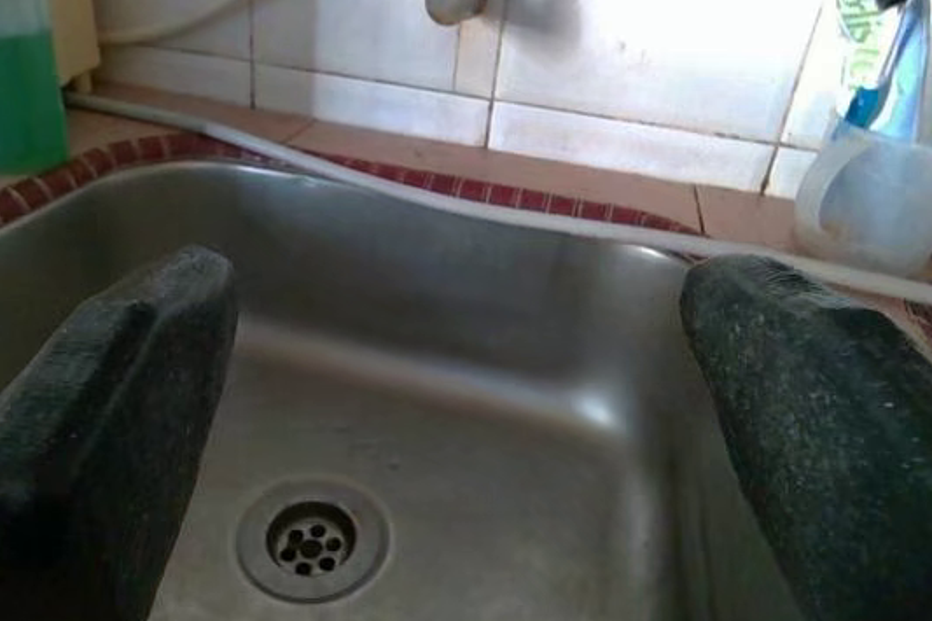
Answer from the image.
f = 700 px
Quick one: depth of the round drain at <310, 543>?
Around 15.3 inches

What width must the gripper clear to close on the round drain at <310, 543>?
Around 3.2 inches

